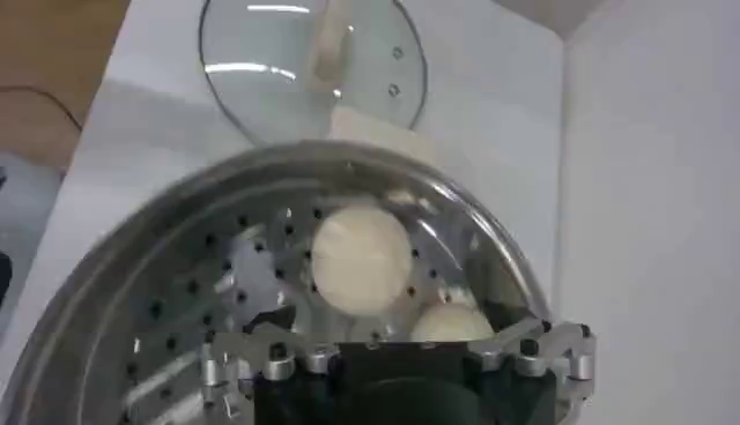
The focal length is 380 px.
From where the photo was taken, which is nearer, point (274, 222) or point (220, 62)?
point (274, 222)

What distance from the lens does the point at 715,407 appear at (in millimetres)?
351

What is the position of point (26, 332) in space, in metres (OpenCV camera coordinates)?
(-0.306, 0.098, 0.332)

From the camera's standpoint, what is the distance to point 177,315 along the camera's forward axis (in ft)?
0.79

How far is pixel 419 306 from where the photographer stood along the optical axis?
0.30 metres

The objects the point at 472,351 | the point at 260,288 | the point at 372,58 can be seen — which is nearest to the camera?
the point at 472,351

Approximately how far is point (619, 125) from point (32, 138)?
128.6 cm

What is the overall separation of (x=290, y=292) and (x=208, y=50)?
0.32 metres

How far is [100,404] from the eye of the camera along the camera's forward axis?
21.6 centimetres

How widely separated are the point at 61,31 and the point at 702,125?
1.42m

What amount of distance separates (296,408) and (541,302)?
0.647ft

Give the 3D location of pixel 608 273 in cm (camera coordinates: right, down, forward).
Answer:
(29.4, 6.7, 47.7)

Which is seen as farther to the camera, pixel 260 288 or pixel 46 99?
pixel 46 99

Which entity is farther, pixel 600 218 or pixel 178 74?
pixel 600 218

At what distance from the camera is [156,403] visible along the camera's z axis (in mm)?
230

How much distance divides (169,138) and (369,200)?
0.845 ft

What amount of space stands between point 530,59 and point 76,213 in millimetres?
629

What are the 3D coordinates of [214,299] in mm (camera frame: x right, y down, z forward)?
(-106, 52, 251)

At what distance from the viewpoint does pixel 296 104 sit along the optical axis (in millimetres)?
450

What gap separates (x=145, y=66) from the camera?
1.349 ft

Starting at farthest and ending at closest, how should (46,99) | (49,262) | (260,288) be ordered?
(46,99) > (49,262) > (260,288)

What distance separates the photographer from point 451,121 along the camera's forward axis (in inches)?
20.50

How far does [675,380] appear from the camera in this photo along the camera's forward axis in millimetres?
383
